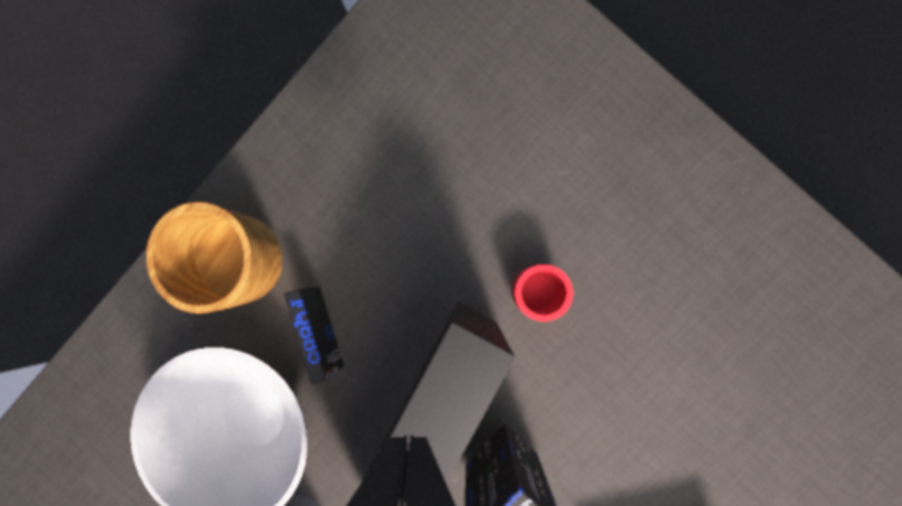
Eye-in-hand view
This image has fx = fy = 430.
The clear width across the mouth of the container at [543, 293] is 25 millimetres.
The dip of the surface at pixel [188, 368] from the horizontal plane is 61 degrees.
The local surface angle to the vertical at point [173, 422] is 35 degrees.
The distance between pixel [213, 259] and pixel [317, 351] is 103 millimetres.
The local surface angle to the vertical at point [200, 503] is 28 degrees.
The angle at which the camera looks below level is 87 degrees.
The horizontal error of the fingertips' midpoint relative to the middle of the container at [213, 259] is 151 millimetres.
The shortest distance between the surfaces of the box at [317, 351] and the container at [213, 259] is 20 millimetres.
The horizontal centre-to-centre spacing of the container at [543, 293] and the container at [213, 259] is 200 millimetres.
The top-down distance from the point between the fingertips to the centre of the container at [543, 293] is 71 millimetres.
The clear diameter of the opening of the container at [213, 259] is 56 millimetres.
